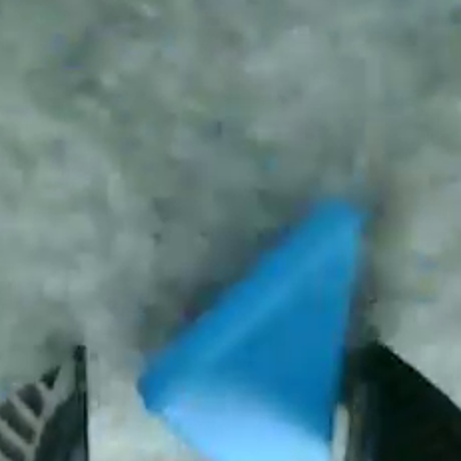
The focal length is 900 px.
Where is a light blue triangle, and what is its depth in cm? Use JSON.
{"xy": [258, 364], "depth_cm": 10.7}
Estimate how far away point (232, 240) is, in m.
0.109
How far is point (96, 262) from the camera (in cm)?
10.8
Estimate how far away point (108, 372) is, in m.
0.115
